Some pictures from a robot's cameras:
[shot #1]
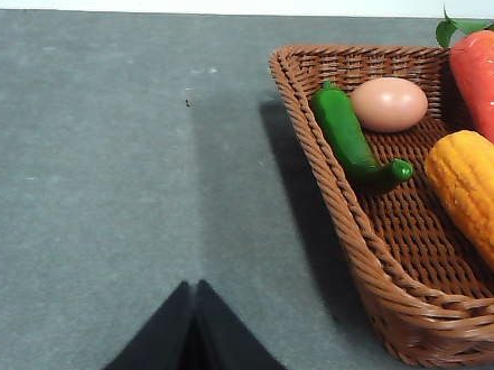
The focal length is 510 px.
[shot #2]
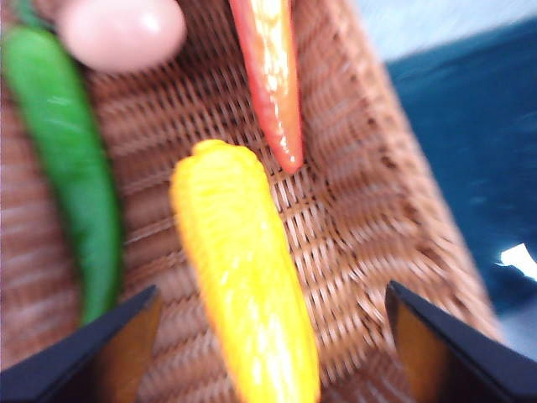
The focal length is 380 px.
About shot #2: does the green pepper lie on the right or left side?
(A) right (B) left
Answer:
B
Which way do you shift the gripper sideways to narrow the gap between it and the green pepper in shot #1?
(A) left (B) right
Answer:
B
